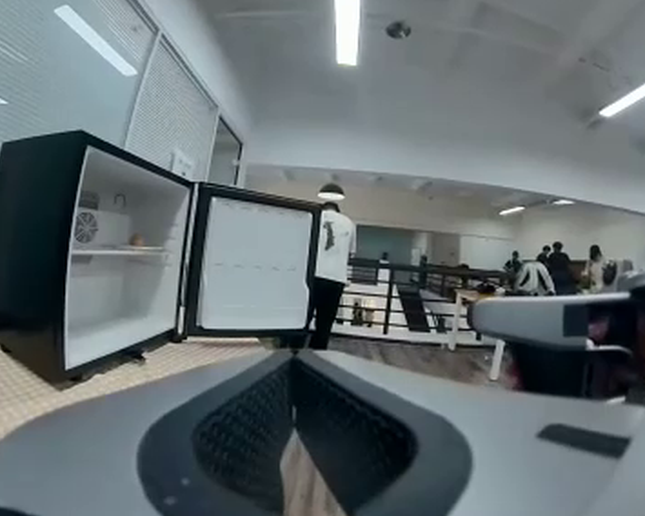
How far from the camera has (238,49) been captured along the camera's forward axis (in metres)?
2.43

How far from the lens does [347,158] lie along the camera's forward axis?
3.32 metres

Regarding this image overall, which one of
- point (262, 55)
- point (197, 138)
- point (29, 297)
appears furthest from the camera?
point (262, 55)

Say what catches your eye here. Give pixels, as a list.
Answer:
- fridge [71, 257]

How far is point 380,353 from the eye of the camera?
3.00m

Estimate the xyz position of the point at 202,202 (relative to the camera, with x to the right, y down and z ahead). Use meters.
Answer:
(-0.342, -0.155, 0.727)

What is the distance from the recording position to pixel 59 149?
0.34 metres

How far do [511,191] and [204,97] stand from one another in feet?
12.79

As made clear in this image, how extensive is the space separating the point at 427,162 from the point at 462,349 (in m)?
2.36

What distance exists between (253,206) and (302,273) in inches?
10.73

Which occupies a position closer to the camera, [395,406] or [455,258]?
[395,406]

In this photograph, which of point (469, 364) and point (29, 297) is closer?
point (29, 297)

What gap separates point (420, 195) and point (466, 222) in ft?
3.01

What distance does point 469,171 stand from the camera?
3266 millimetres

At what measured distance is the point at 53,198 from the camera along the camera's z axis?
339mm

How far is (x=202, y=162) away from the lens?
2242 mm

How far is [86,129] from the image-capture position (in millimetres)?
945

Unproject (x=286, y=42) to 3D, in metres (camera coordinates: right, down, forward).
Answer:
(-0.365, -2.557, 2.665)
